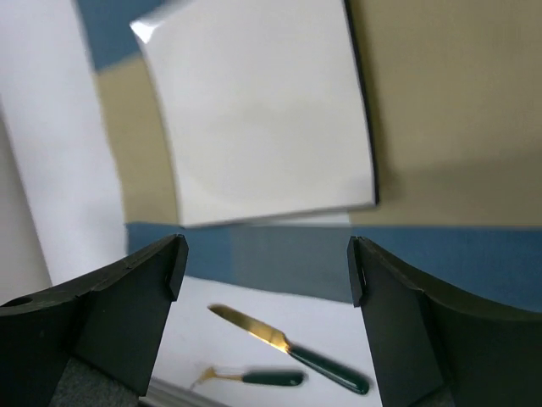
pixel of the knife:
[287, 348]
range to point [85, 338]:
3.1 in
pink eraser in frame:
0
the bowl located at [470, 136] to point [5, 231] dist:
Not in this picture
